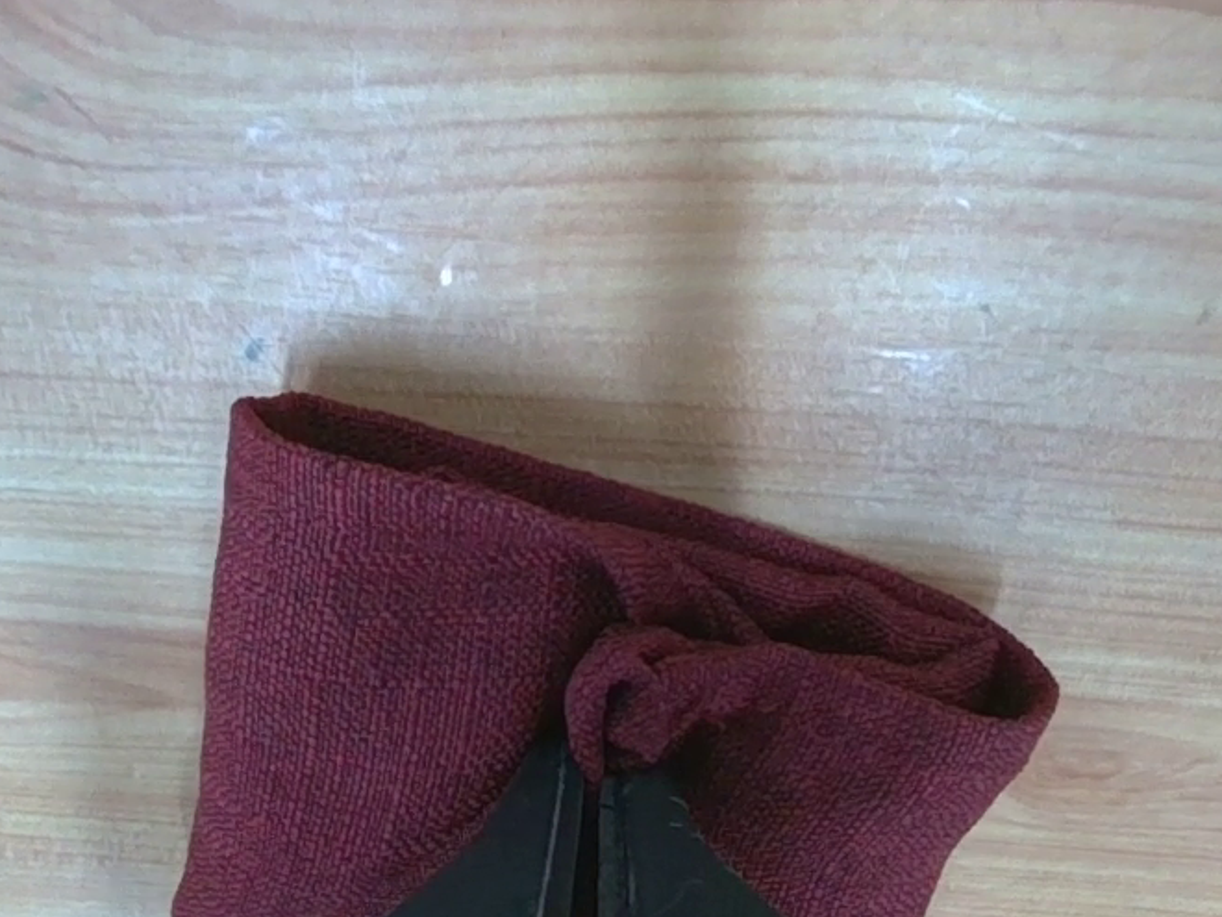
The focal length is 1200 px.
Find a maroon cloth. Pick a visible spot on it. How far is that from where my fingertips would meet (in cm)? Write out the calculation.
Where the fingertips would meet: pixel (581, 774), depth ≈ 14.9 cm
Maroon cloth: pixel (474, 597), depth ≈ 13.6 cm
Forward = object depth - fingertip depth = 13.6 - 14.9 = -1.3 cm
Right of the fingertips ≈ -1.2 cm
Down from the fingertips ≈ -2.2 cm
Total distance = sqrt(forward^2 + right^2 + down^2) = sqrt((-1.3)^2 + (-1.2)^2 + (-2.2)^2) = 2.8 cm
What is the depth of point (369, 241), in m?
0.135
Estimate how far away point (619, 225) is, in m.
0.133
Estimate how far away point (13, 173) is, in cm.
13.4
